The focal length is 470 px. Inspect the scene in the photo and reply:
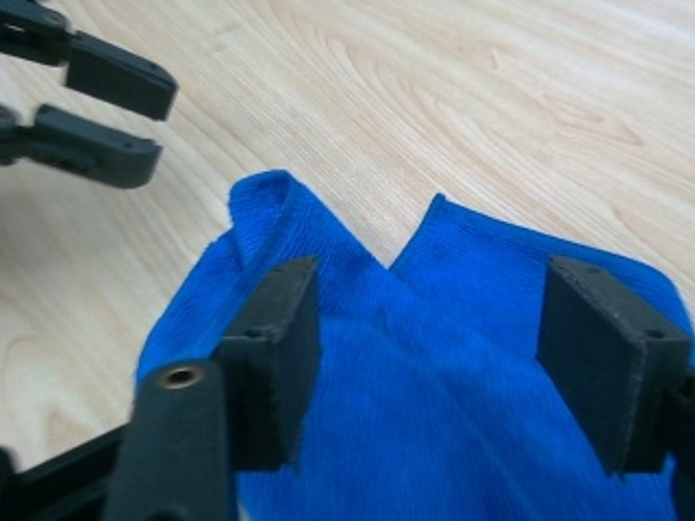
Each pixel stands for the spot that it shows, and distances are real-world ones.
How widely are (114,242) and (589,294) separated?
0.705 ft

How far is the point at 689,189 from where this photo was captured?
0.687ft

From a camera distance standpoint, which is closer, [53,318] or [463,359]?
[463,359]

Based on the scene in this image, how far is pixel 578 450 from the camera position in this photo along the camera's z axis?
14.4 cm

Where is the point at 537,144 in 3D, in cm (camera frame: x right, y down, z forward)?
(10.0, -6.1, 23.9)

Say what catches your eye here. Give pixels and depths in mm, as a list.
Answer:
- cloth [431,367]: 167 mm

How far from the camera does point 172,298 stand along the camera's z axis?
0.658 ft

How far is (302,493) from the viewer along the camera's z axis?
14.1cm

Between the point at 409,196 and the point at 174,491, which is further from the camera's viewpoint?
the point at 409,196

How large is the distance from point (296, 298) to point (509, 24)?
1.010 ft

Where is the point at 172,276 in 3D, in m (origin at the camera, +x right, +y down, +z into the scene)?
(-0.076, 0.007, 0.215)

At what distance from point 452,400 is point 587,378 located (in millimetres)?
84

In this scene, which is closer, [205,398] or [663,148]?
[205,398]

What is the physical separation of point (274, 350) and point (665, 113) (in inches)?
10.64

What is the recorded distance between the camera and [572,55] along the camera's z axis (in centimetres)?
28.3

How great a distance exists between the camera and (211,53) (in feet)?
1.070

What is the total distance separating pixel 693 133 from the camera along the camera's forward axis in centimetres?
23.1

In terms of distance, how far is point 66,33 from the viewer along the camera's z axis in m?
0.196
